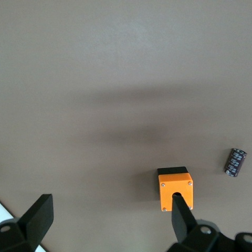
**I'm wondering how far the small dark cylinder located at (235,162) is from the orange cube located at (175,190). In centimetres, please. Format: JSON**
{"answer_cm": 15.7}

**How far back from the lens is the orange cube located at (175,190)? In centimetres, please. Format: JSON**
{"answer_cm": 45.2}

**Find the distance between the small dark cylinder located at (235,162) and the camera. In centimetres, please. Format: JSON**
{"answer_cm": 46.7}

